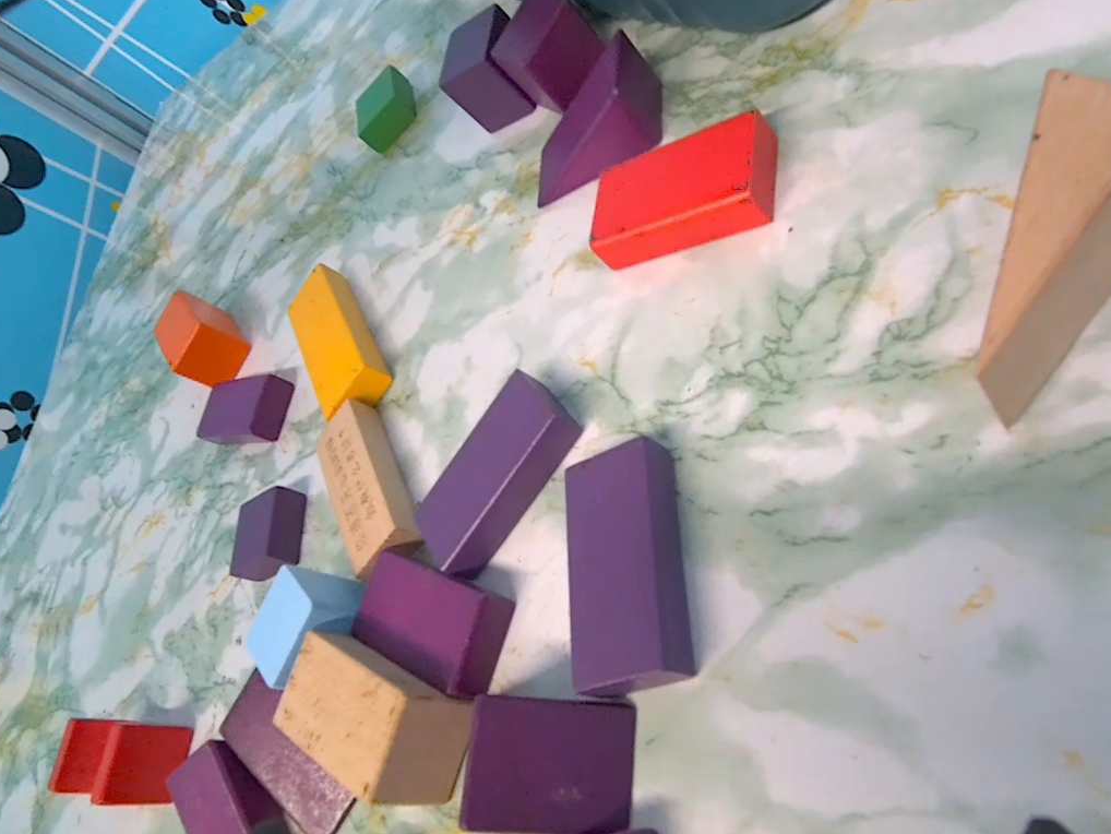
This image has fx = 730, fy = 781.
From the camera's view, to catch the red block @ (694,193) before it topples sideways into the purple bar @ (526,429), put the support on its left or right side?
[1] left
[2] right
1
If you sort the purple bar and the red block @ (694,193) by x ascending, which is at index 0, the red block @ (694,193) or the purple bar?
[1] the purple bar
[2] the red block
1
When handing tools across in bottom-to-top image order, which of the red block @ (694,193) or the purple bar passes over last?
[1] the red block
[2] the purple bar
1
